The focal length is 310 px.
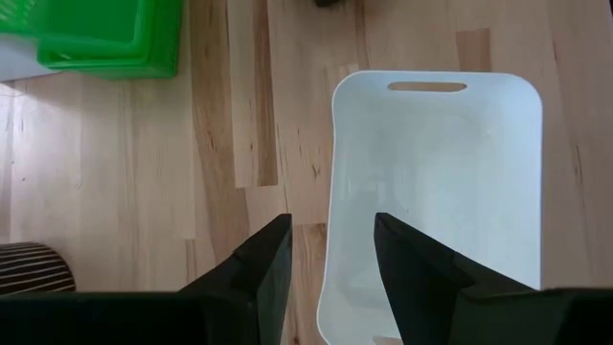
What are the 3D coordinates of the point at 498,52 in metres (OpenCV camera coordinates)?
(0.183, -0.118, 0.296)

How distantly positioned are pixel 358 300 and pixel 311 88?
0.700ft

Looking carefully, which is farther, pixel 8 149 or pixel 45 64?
pixel 8 149

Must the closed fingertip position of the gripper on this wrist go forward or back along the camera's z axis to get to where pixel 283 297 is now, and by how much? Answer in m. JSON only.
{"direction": "back", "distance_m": 0.021}

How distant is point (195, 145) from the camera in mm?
330

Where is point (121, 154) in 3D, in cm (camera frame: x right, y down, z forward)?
(-20.8, -2.3, 34.2)

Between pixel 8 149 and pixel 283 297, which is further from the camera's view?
pixel 8 149

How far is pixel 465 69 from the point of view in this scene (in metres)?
0.299

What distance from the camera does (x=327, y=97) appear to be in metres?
0.316

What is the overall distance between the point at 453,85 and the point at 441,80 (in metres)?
0.034

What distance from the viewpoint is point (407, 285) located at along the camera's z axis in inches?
3.14

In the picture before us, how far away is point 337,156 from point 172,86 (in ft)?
0.654

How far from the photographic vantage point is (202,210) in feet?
1.058

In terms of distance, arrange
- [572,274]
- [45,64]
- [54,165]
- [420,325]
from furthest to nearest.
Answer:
[54,165], [45,64], [572,274], [420,325]

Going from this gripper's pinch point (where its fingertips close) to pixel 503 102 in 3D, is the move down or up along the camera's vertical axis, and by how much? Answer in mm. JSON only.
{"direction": "up", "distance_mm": 76}

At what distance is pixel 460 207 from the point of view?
285 millimetres

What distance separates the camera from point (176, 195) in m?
0.328

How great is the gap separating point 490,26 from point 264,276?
34.3 centimetres

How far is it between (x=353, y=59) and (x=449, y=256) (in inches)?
10.97

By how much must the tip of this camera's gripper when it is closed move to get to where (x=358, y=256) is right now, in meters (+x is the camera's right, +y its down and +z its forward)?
(0.037, 0.058, 0.186)

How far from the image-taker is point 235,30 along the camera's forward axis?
33.7 centimetres

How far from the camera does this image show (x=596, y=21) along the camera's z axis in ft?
0.936

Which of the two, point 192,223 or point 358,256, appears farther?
point 192,223

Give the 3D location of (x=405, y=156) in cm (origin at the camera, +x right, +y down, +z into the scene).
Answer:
(9.2, -1.8, 29.6)

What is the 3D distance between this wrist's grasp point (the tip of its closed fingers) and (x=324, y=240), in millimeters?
198

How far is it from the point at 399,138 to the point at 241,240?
186 millimetres

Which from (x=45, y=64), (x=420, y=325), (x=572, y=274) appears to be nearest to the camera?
(x=420, y=325)
